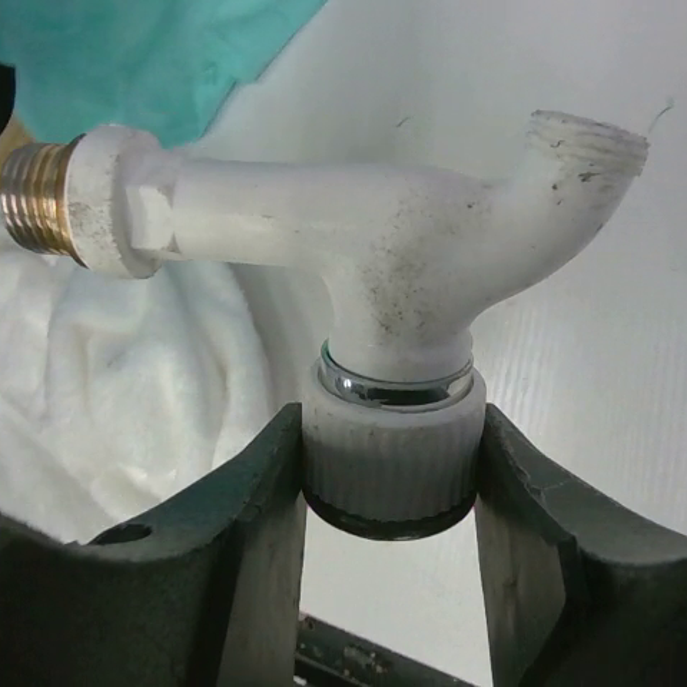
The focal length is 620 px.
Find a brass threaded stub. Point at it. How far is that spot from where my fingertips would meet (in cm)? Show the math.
Where the fingertips would meet: pixel (392, 415), depth ≈ 15.0 cm
Brass threaded stub: pixel (33, 168), depth ≈ 9.9 cm
Ahead = object depth − fingertip depth = 9.9 − 15.0 = -5.1 cm
Right of the fingertips ≈ -5.8 cm
Down from the fingertips ≈ -4.5 cm
Total distance = √(ahead² + right² + down²) = √((-5.1)² + (-5.8)² + (-4.5)²) = 8.9 cm
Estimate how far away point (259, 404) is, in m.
0.352
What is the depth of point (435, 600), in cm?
35.0
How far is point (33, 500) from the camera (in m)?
0.498
